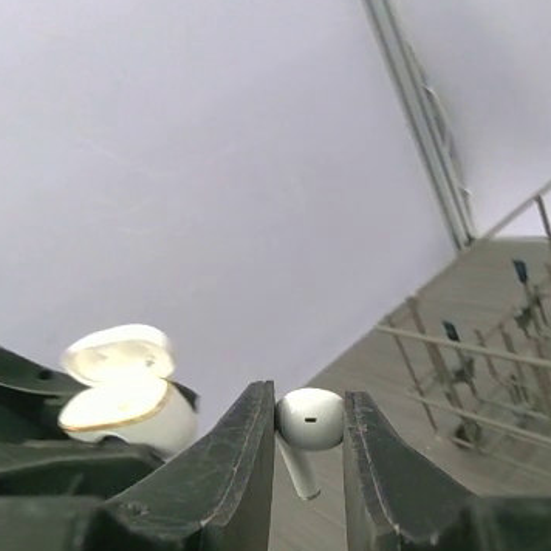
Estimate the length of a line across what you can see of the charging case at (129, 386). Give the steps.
Physical span: about 4.4 cm
Endpoints: (127, 441), (133, 325)
Apparent span = sqrt((133 - 127)^2 + (441 - 325)^2) = 116 px
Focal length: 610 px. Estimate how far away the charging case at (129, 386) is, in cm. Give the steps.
Distance from the camera = focal length * physical span / apparent span = 610 * 4.4 / 116 = 23.1 cm
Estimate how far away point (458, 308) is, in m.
0.78
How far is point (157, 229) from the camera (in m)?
0.73
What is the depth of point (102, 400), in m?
0.23
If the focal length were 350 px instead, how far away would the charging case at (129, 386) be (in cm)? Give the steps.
Distance from the camera = focal length * physical span / apparent span = 350 * 4.4 / 116 = 13.3 cm
